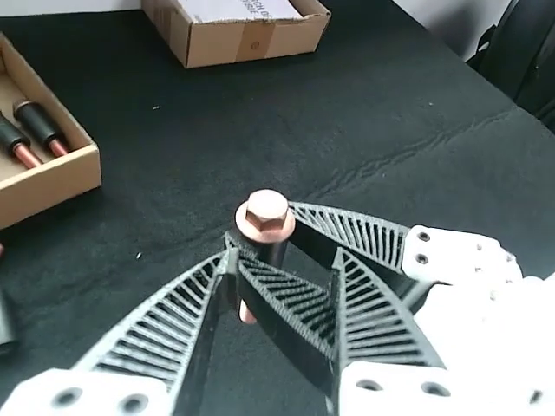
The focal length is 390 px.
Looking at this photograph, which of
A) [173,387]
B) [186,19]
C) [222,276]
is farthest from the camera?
[186,19]

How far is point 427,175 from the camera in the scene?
42.6 cm

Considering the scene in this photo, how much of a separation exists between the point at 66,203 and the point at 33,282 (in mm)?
62

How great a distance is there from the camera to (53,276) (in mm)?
244

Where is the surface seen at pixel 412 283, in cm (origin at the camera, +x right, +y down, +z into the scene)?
(4.8, 2.8, 13.5)

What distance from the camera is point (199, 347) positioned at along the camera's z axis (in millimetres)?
98

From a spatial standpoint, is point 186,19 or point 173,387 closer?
point 173,387

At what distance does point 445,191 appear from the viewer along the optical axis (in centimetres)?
41.8

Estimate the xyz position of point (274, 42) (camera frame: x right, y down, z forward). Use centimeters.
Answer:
(0.5, -18.8, 46.5)

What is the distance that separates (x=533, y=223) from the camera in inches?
16.90

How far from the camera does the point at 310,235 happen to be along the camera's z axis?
5.92 inches

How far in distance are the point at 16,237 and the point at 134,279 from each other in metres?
0.078

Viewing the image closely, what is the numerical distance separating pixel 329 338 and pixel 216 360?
0.515 ft

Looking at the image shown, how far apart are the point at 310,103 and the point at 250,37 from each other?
0.097m

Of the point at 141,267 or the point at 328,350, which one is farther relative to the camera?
the point at 141,267

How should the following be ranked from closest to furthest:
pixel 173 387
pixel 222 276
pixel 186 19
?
pixel 173 387
pixel 222 276
pixel 186 19

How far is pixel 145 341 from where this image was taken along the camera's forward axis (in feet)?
0.299

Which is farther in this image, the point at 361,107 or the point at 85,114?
the point at 361,107

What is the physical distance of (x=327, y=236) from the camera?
0.477ft

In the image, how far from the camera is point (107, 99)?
0.347m

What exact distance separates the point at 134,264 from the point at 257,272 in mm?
163

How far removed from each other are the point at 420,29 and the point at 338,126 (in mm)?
359

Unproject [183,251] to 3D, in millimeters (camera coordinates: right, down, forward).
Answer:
(-62, 36, 281)
